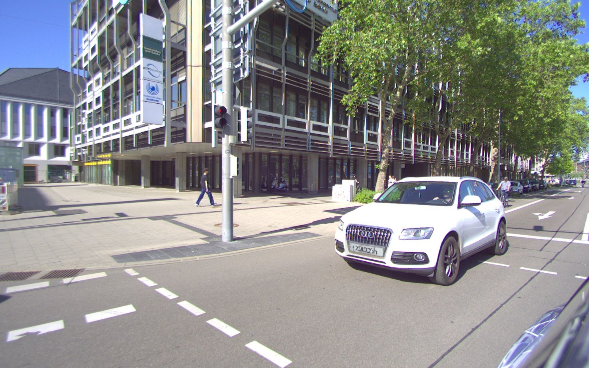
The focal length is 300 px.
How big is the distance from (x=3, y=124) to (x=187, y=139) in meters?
52.2

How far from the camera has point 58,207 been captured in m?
13.1

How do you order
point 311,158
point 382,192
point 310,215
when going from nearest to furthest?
1. point 382,192
2. point 310,215
3. point 311,158

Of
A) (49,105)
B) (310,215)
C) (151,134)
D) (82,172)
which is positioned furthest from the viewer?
(49,105)

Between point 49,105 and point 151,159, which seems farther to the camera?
point 49,105

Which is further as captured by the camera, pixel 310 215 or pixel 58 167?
pixel 58 167

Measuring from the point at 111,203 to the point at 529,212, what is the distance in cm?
2052

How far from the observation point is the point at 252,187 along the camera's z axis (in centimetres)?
2342

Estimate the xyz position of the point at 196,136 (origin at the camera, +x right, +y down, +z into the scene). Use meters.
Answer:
(-5.13, -2.28, 16.56)

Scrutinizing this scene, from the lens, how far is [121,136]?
21087 millimetres

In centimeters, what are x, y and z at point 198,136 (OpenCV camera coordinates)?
(-503, -233, 1657)

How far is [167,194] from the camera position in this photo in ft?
69.3

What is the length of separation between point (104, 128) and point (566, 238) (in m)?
32.1

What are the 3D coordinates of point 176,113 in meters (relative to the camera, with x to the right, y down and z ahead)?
(-6.47, -3.66, 17.33)

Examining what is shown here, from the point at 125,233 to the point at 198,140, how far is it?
30.1ft

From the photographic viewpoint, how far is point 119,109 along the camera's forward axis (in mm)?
20950

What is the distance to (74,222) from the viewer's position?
9497 millimetres

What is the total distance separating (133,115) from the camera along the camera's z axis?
63.8 ft

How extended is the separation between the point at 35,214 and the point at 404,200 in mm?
12678

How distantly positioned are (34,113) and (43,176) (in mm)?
10303

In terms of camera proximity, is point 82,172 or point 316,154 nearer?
point 316,154

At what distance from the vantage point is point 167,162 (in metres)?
39.0

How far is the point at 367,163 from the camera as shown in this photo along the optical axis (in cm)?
3477
